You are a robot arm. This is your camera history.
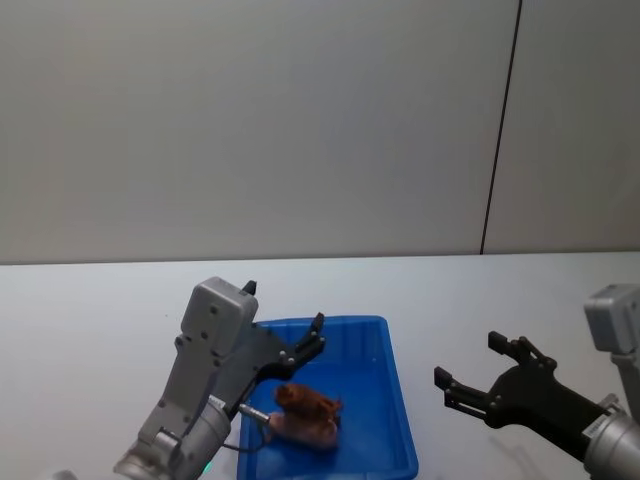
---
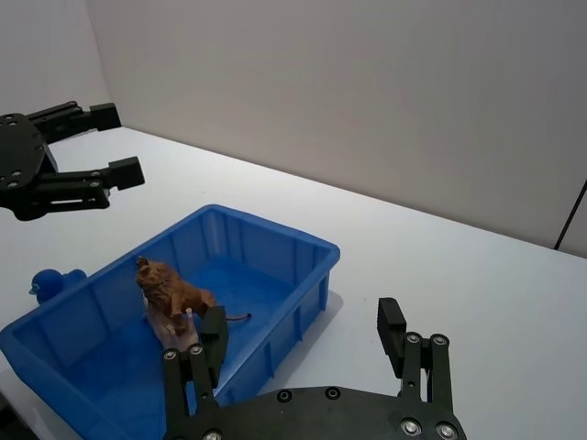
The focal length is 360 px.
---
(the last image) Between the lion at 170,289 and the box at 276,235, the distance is 12.6cm.
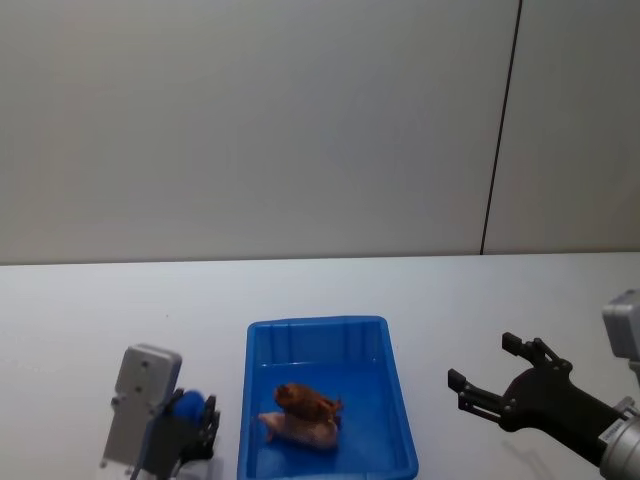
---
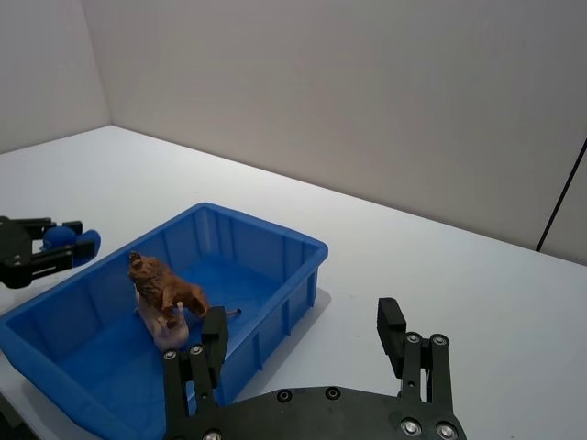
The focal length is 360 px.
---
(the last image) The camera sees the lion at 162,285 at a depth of 31.7cm.
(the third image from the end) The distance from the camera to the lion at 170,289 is 30.9cm.
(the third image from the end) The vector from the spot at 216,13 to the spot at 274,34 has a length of 11.8cm.
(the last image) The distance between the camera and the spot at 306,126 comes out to 60.3cm.
